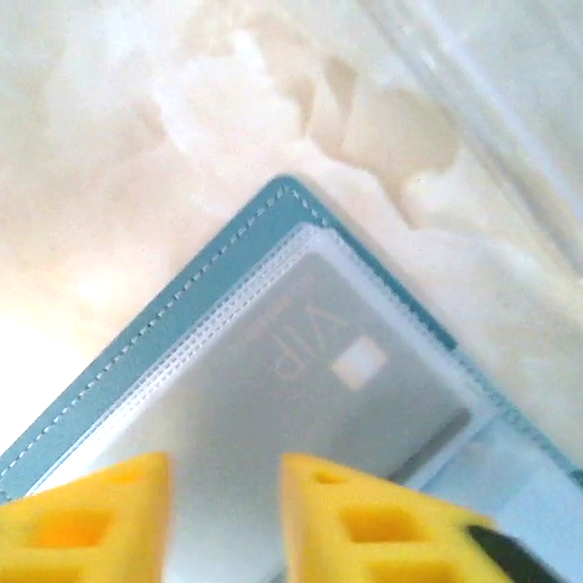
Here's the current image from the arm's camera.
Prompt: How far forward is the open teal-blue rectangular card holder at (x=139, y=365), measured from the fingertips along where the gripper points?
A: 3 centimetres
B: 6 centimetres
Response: A: 3 centimetres

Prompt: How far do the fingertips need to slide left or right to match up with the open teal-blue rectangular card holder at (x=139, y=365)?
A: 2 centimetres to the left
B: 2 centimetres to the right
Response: A: 2 centimetres to the left

